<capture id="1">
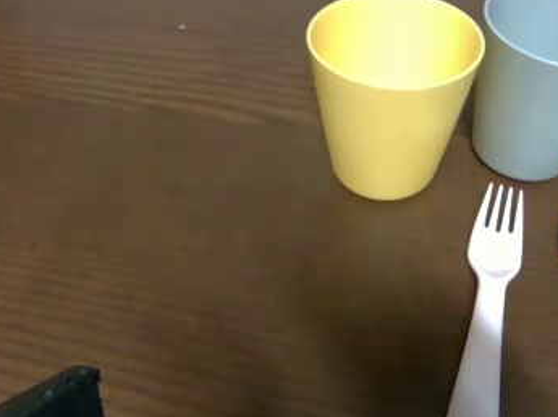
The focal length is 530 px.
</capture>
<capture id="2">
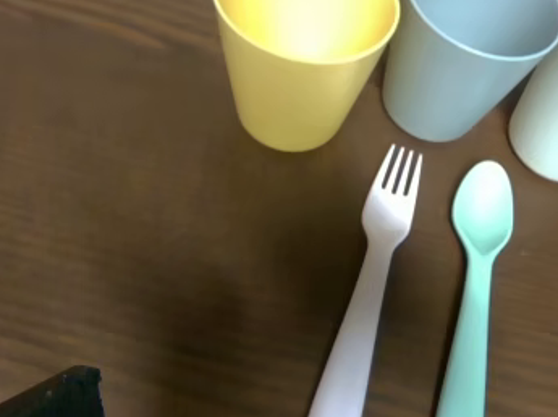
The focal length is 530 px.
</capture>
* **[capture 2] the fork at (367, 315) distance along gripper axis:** 123 mm
